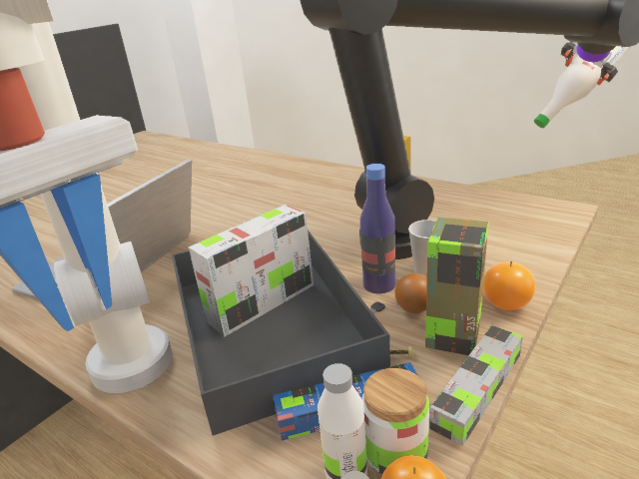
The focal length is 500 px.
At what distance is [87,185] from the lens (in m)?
0.377

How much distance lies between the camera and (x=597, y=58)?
3.410 ft

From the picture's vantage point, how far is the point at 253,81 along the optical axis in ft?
9.308

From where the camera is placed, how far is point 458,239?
0.676m

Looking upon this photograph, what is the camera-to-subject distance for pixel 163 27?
2.608 m

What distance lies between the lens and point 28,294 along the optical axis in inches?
38.67

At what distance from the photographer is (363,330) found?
2.559 feet

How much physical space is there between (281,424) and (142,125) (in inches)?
65.35

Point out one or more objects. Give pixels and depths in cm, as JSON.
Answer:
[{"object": "bottle", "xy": [341, 423], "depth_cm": 51.9}, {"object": "box", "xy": [253, 267], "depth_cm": 82.0}, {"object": "ball", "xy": [411, 292], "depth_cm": 80.5}]

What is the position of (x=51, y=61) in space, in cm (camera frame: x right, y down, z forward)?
(-31.6, -21.0, 59.0)

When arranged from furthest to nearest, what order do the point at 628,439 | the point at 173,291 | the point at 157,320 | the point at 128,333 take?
the point at 628,439 > the point at 173,291 > the point at 157,320 > the point at 128,333

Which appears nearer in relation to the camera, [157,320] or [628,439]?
[157,320]

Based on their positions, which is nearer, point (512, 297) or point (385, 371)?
point (385, 371)

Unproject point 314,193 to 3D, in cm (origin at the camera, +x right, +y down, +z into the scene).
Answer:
(-1.4, -12.2, 131.6)

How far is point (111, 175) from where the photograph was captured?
61.89 inches

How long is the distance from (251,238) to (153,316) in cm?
25.6

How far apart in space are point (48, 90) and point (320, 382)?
499mm

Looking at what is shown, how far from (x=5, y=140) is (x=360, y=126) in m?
0.637
